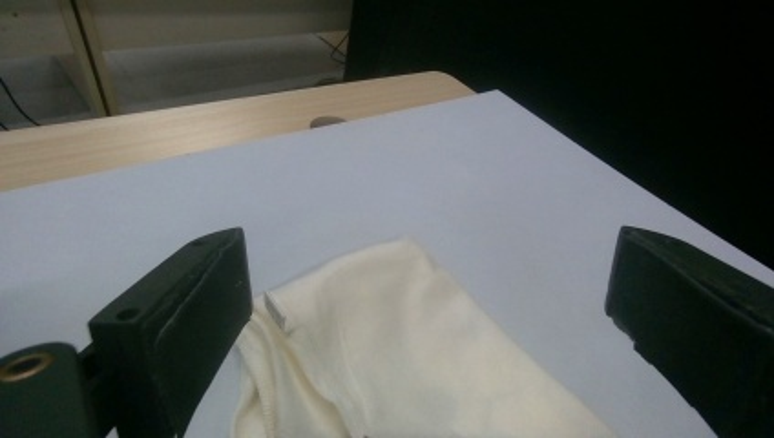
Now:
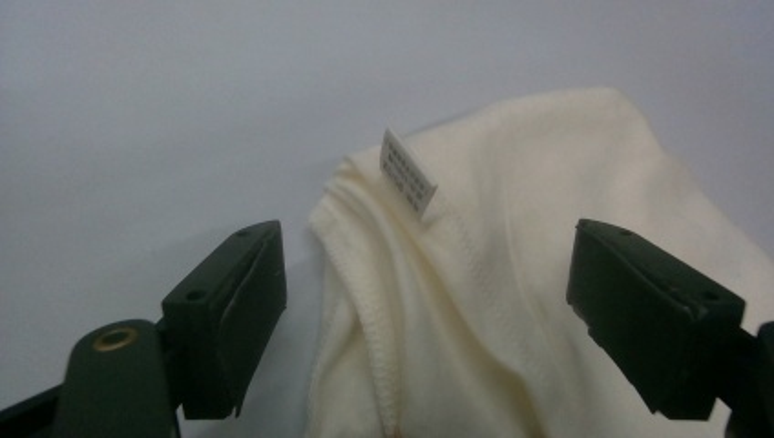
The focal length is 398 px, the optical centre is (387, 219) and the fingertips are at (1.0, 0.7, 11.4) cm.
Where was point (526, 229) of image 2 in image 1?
[350, 328]
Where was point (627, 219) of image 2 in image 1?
[411, 315]
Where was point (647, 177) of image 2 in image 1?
[424, 289]
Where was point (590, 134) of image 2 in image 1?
[389, 269]
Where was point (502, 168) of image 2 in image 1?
[337, 296]
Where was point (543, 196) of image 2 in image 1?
[361, 308]
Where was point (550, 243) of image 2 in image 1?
[363, 334]
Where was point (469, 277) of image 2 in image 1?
[312, 358]
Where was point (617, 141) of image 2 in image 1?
[407, 270]
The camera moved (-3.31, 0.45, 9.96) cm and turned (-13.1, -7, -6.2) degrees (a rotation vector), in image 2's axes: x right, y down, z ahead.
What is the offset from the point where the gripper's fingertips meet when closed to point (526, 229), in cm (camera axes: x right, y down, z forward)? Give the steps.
In image 1: (350, 328)
Lens distortion: small
With the camera's turn undone = (350, 328) rotated by (13.1, 7, 6.2) degrees = (393, 232)
Disparity in x = 393 − 526 = -133 px
Pixels from centre = 393 − 387 = 6 px
Depth = (focal length × move right − pixels from centre × move ahead) ÷ disparity = (398 × (-3.31) − 6 × 9.96) ÷ (-133) = (-1317.38 − 59.76) ÷ (-133) = -1377.14 ÷ (-133) = 10.4 cm
Right of the camera = (x − centre x) × depth ÷ focal length = (526 − 387) × 10.4 ÷ 398 = 3.6 cm
Down from the camera = (y − centre y) × depth ÷ focal length = (229 − 219) × 10.4 ÷ 398 = 0.3 cm
Offset = (right, down, depth) − fingertips = (3.6, 0.3, 10.4) − (1.0, 0.7, 11.4) = (2.6, -0.4, -1.0) cm
Between the fingers? maybe
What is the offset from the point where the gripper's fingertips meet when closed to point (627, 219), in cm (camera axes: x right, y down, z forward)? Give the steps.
In image 1: (411, 315)
Lens distortion: small
With the camera's turn undone = (411, 315) rotated by (13.1, 7, 6.2) degrees = (454, 228)
Disparity in x = 454 − 627 = -173 px
Pixels from centre = 454 − 387 = 67 px
Depth = (focal length × move right − pixels from centre × move ahead) ÷ disparity = (398 × (-3.31) − 67 × 9.96) ÷ (-173) = (-1317.38 − 667.32) ÷ (-173) = -1984.7 ÷ (-173) = 11.5 cm
Right of the camera = (x − centre x) × depth ÷ focal length = (627 − 387) × 11.5 ÷ 398 = 6.9 cm
Down from the camera = (y − centre y) × depth ÷ focal length = (219 − 219) × 11.5 ÷ 398 = 0.0 cm
Offset = (right, down, depth) − fingertips = (6.9, 0.0, 11.5) − (1.0, 0.7, 11.4) = (5.9, -0.7, 0.1) cm
Between the fingers? no
